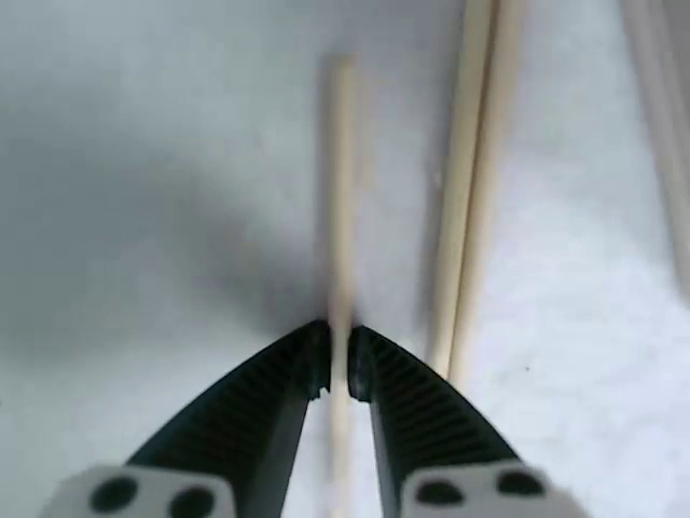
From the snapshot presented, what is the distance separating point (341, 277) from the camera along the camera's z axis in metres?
0.15

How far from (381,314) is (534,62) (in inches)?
3.30

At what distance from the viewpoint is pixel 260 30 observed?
0.13 m

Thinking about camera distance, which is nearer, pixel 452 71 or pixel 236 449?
pixel 236 449

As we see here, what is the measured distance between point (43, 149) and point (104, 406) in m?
0.08

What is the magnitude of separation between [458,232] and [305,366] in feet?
0.19

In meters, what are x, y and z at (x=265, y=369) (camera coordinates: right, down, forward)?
(-0.021, 0.026, 0.113)

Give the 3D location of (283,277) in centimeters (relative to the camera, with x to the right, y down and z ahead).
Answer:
(-2.2, 0.6, 14.6)

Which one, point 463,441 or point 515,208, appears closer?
point 463,441

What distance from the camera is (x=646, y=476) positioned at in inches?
6.88

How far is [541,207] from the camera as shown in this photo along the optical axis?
5.69 inches

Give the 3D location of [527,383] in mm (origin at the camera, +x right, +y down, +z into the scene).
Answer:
(57, 41, 161)

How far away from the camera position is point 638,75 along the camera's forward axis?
0.14m

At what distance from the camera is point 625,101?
0.450ft

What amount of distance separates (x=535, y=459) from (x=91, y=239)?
0.16 meters

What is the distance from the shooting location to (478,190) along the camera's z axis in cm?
14.1

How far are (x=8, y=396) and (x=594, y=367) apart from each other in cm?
18.5

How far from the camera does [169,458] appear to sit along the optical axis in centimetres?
8.6

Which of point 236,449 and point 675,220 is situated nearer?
point 236,449

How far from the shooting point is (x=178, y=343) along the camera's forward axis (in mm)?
149
